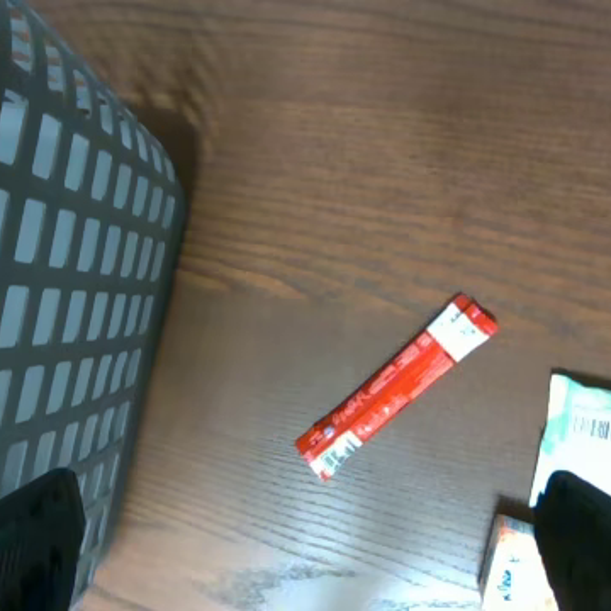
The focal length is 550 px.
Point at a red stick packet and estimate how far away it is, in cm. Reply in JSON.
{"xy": [460, 330], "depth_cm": 36.4}
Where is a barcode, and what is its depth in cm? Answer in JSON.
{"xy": [593, 426], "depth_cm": 33.6}
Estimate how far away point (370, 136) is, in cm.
39.0
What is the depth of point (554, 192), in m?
0.362
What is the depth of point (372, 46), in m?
0.392
